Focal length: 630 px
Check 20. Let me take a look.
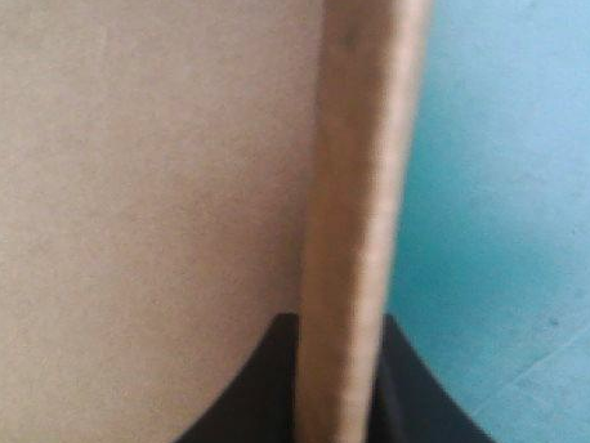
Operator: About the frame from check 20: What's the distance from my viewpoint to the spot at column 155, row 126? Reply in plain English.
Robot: The spot at column 155, row 126 sits about 0.166 metres away.
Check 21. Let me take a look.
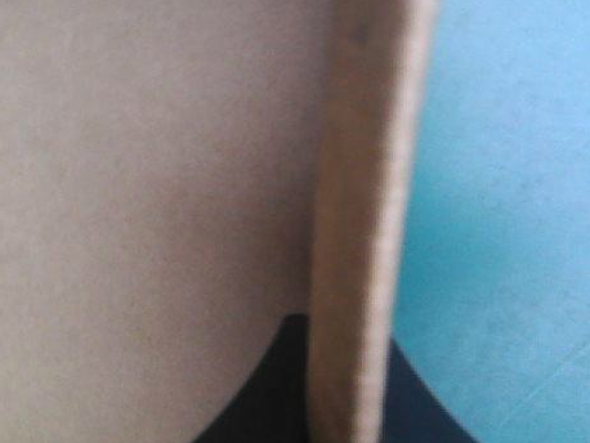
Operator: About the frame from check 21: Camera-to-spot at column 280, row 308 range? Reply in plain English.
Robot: That's 0.167 metres.
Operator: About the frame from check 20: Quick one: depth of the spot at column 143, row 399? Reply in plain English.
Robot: 0.181 metres from the camera.
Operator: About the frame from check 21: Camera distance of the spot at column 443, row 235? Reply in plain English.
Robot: Around 0.161 metres.
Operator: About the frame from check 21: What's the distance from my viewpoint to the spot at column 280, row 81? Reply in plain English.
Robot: I'd say 0.156 metres.
